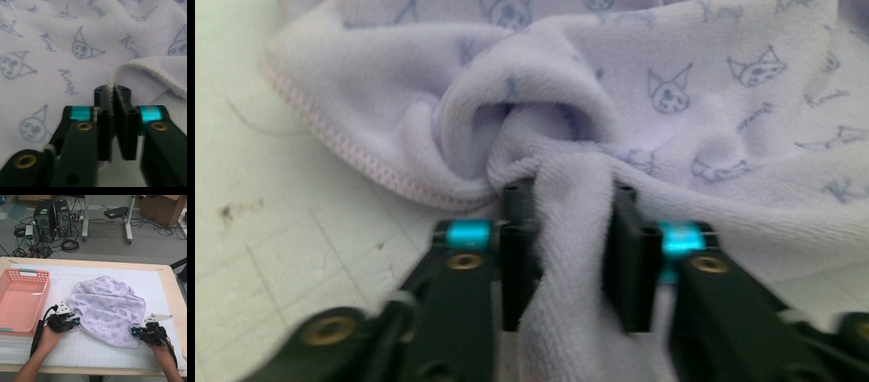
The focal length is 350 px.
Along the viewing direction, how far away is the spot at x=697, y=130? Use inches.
5.3 in

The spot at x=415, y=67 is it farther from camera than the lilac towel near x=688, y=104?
nope

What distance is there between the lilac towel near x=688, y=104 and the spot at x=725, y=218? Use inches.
2.8 in

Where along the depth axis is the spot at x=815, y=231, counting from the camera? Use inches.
3.7 in

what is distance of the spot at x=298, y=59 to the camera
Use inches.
3.5 in

